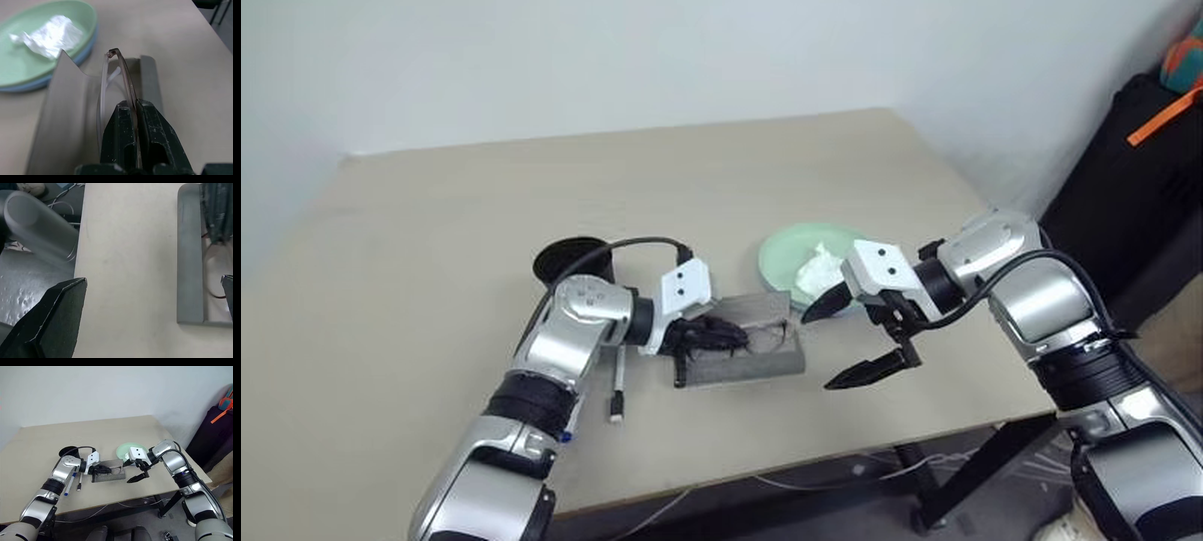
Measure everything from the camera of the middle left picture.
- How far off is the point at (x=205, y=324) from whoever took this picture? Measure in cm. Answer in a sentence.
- Relative to the camera, the point at (x=205, y=324) sits at a depth of 20 cm.
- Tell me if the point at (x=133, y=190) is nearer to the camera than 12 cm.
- No
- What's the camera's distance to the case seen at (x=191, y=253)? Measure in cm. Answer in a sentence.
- The depth of the case seen at (x=191, y=253) is 19 cm.
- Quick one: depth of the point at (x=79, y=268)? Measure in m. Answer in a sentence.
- Looking through the camera, the point at (x=79, y=268) is about 0.22 m away.
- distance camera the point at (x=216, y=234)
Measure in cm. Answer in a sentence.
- From where the picture was taken, the point at (x=216, y=234) is about 16 cm away.
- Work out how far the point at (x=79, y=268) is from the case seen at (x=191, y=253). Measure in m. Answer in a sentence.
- The estimated distance from the case seen at (x=191, y=253) to the point at (x=79, y=268) is 0.11 m.
